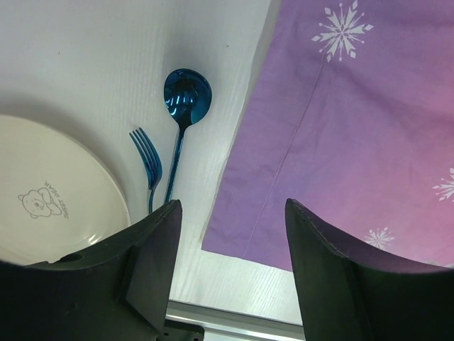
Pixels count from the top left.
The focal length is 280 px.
Prompt: If paint floods the photo upward from the bottom, does the blue spoon located at <188, 95> stay clear of it longer than the blue fork located at <149, 154>?
Response: Yes

Prompt: Sweeping sideways from the photo's centre, which direction gets you to the cream plate located at <62, 202> before you hit the edge, right or left?
Response: Left

Prompt: Suppose a grasp at the current spot misses the blue fork located at <149, 154>. Seen from the camera, which side of the blue fork located at <149, 154> did the empty grasp land on, left or right?
Response: Right

Prompt: When the gripper slides sideways to push the blue fork located at <149, 154>, which side of the gripper leads, left or right, from the camera's view?
Response: Left

